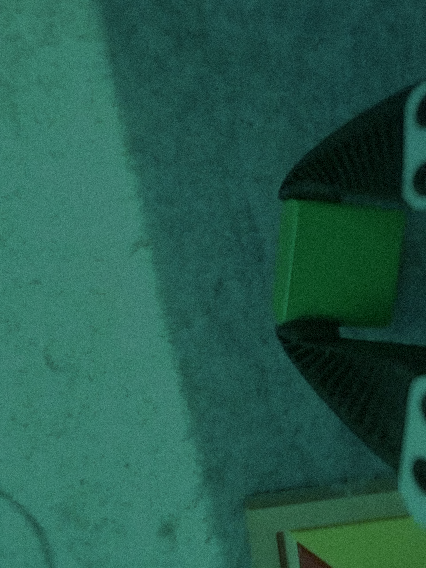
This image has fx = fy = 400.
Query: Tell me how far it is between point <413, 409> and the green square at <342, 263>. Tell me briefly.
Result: Looks like 5.4 centimeters.
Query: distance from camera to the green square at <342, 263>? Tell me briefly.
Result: 11.7 centimeters from the camera.
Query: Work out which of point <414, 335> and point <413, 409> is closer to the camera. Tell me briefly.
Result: Going with point <413, 409>.
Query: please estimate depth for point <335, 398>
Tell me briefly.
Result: 9.7 centimeters.
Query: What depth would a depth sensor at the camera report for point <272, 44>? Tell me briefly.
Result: About 13.8 centimeters from the camera.
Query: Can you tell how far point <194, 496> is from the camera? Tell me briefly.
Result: It's roughly 14.9 centimeters from the lens.
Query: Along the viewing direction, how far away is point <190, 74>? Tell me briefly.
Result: Somewhere near 13.8 centimeters.
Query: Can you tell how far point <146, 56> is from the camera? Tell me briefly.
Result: Close to 13.7 centimeters.
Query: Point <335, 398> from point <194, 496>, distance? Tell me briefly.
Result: Estimated: 8.2 centimeters.
